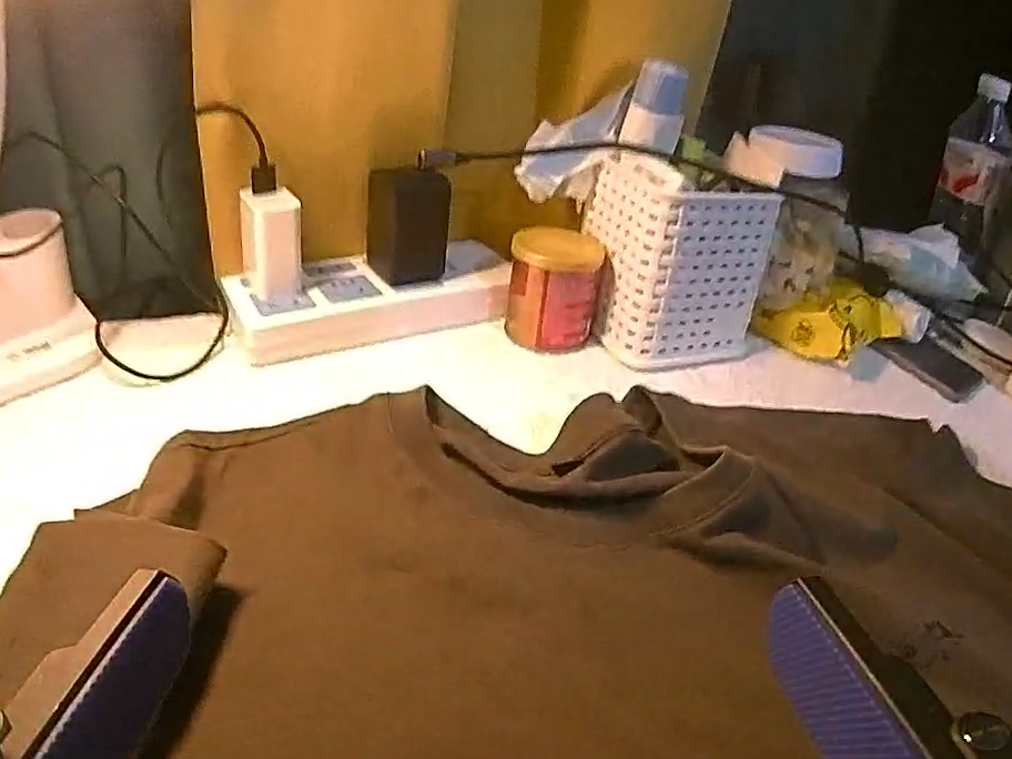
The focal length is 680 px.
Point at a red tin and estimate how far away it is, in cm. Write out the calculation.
Pixel: (555, 304)
Endpoints: (549, 352), (560, 228)
Span in the image = √((560 - 549)² + (352 - 228)²) = 124 px
Real span ≈ 7.5 cm
Depth = focal length × real span / span in the image = 680 × 7.5 / 124 = 41.1 cm
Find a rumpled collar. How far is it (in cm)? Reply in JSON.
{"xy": [597, 474], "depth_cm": 28.6}
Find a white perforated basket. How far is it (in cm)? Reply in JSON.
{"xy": [680, 274], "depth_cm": 36.6}
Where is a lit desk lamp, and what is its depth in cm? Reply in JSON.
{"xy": [9, 274], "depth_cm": 31.0}
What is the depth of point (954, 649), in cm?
22.1
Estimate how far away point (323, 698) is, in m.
0.202
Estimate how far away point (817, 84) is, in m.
0.751
